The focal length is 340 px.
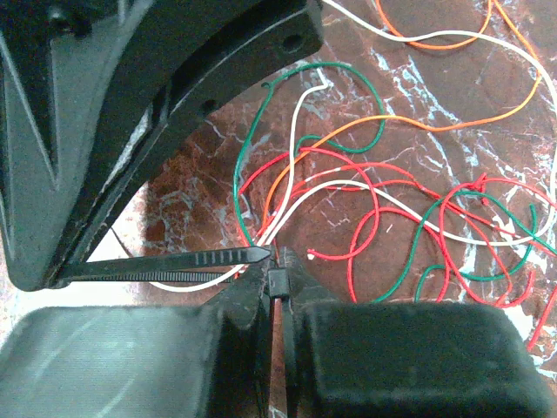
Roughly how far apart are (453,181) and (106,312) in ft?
0.688

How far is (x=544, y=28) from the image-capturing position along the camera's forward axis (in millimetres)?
244

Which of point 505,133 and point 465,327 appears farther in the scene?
point 505,133

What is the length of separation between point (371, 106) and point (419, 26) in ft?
0.246

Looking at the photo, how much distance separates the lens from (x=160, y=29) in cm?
7.3

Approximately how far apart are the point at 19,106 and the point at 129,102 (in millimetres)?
35

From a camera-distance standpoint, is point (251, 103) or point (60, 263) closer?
point (60, 263)

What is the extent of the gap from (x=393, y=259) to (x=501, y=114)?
126 mm

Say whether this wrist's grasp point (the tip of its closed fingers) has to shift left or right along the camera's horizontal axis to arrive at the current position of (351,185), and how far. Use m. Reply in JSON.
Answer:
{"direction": "right", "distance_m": 0.045}

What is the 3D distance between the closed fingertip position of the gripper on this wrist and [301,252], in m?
0.035

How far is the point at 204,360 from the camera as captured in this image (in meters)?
0.031

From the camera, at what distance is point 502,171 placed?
21.0 cm

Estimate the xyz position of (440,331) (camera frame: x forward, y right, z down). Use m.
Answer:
(0.032, 0.015, 0.011)

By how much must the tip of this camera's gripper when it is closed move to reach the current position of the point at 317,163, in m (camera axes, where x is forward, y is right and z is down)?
(0.044, 0.026, -0.045)

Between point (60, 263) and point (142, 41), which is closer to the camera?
point (142, 41)

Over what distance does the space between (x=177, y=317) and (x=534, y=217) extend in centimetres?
23.8

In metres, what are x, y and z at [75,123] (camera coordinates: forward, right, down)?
(0.086, -0.052, -0.022)

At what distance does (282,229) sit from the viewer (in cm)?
18.0

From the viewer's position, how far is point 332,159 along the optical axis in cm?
19.4

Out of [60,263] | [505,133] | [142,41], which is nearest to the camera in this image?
[142,41]

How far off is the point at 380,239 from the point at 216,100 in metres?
0.122

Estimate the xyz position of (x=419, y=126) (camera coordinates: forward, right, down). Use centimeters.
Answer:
(20.8, 8.5, -5.2)

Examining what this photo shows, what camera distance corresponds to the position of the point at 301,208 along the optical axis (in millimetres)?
185

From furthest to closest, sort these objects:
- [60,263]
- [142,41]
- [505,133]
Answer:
[505,133]
[60,263]
[142,41]

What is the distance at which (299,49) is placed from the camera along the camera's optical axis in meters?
0.098

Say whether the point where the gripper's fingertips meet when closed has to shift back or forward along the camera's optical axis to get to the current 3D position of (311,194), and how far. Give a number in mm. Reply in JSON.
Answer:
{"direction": "forward", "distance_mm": 39}

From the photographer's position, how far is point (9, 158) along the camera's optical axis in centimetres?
9.9
